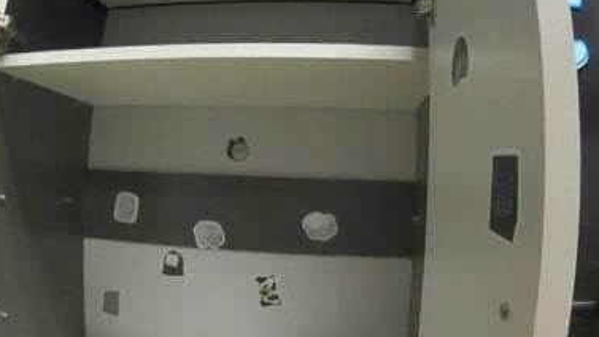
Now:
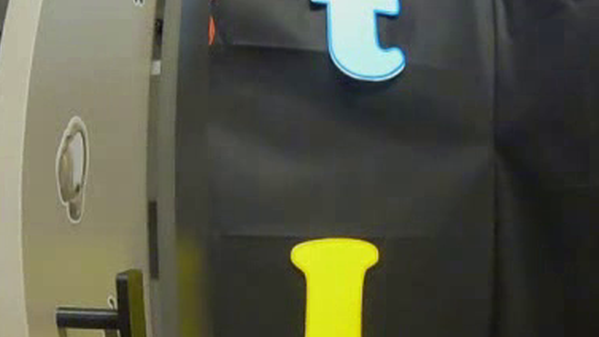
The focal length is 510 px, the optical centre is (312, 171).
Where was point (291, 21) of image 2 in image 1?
hidden
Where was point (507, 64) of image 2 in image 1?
out of view
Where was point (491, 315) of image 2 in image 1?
out of view
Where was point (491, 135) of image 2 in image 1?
out of view
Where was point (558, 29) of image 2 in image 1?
out of view
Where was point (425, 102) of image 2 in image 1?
out of view
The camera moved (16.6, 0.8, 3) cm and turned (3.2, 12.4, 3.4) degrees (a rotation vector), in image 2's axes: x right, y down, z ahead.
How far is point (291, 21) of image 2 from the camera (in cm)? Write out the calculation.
In image 1: hidden, so can't triangulate
Depth by eye ≈ 104.1 cm
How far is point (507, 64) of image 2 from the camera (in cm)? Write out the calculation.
In image 1: out of view, so can't triangulate
Depth by eye ≈ 109.7 cm
